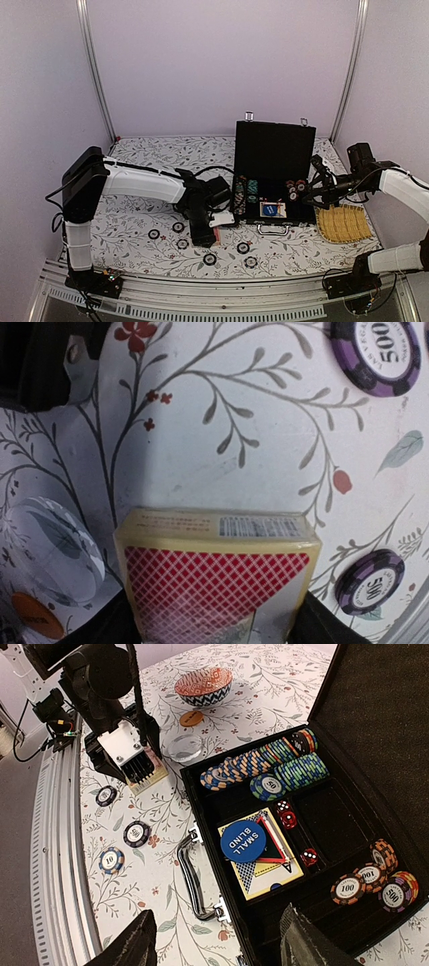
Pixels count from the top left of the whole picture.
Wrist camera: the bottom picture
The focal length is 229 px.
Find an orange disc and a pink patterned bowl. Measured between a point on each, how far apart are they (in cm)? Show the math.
Orange disc: pixel (191, 717), depth: about 42.7 cm
Pink patterned bowl: pixel (204, 685), depth: about 45.4 cm
Difference across the image: about 9.2 cm
Depth difference = 45.4 - 42.7 = 2.7 cm
Straight-line distance = sqrt(difference across the image^2 + depth difference^2) = sqrt(9.2^2 + 2.7^2) = 9.6 cm
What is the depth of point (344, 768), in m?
0.257
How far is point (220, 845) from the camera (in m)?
0.248
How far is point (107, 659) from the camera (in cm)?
17.7
